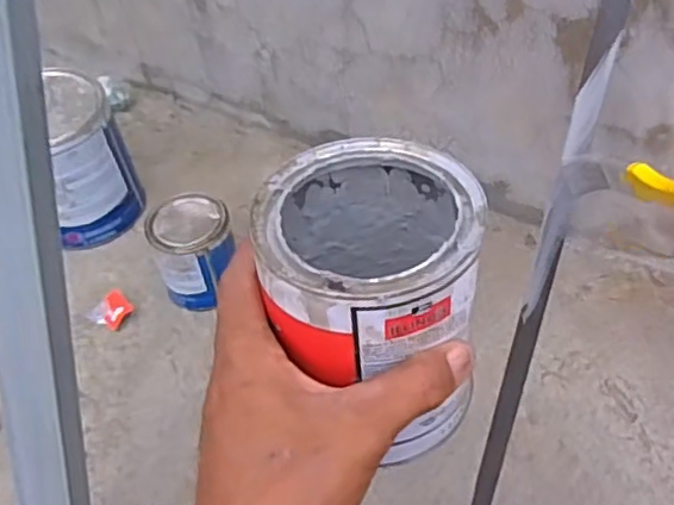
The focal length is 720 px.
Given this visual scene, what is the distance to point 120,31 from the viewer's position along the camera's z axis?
4.130 feet

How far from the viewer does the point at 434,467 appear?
35.24 inches

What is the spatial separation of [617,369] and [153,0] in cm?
89.5

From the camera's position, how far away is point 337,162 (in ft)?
1.146

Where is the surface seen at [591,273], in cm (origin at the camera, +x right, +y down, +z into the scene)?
(39.0, 3.1, 104.5)

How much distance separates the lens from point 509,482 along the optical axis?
2.813 feet

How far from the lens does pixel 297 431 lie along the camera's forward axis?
288 mm

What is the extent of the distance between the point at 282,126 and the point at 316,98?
12.1cm

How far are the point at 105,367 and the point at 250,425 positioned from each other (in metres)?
0.765

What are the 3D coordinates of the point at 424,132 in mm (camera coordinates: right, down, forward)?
(138, -184, 1072)

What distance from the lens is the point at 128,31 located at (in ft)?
4.112

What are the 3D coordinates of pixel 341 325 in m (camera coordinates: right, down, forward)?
(0.004, 0.029, 0.297)

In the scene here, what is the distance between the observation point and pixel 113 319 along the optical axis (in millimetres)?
1034

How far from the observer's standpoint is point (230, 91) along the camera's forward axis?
122.2 cm

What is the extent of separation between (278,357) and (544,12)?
2.171 feet

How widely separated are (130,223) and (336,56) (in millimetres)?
396

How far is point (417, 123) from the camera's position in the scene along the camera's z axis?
1069mm
